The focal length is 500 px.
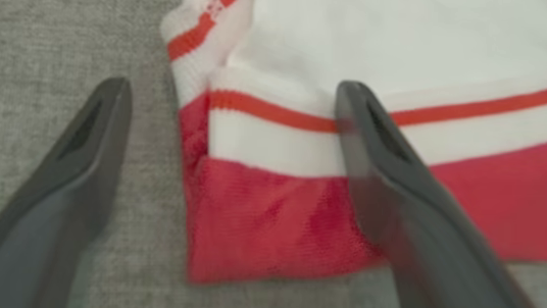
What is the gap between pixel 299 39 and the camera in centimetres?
10.8

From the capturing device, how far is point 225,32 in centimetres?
10.6

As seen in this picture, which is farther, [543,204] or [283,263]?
[543,204]

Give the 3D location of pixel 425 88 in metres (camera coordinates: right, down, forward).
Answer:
(0.035, -0.015, 0.117)

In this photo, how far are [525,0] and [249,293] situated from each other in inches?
4.09

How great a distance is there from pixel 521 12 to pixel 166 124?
97 mm

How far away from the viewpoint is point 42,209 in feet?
0.239

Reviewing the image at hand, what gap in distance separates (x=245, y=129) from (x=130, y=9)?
4.0cm

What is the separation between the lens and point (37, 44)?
0.098m

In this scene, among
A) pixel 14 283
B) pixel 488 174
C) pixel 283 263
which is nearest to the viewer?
pixel 14 283

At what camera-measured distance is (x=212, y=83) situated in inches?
3.86

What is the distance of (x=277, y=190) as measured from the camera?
0.317 feet

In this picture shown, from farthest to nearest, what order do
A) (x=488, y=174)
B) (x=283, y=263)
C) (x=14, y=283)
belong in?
(x=488, y=174), (x=283, y=263), (x=14, y=283)

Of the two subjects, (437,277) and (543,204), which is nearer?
(437,277)

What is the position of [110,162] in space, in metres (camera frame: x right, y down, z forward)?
(-0.029, 0.002, 0.087)

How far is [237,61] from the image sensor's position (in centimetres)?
10.2

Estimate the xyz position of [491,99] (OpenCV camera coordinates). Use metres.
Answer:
(0.051, -0.013, 0.122)

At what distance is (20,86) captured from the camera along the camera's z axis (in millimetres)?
94

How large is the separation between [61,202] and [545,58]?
0.389 feet

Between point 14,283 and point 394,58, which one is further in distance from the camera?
point 394,58

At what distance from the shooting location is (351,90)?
100mm
